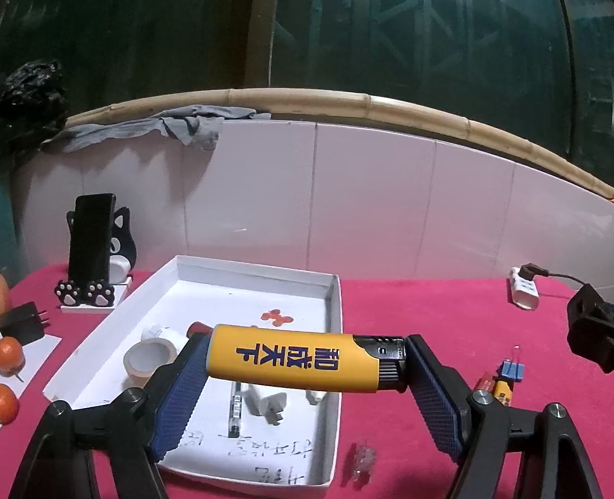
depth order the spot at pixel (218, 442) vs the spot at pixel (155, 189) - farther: The spot at pixel (155, 189)
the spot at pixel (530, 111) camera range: 615mm
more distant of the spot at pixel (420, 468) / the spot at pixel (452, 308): The spot at pixel (452, 308)
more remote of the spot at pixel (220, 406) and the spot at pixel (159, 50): The spot at pixel (159, 50)
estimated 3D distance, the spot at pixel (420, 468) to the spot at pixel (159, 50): 795mm
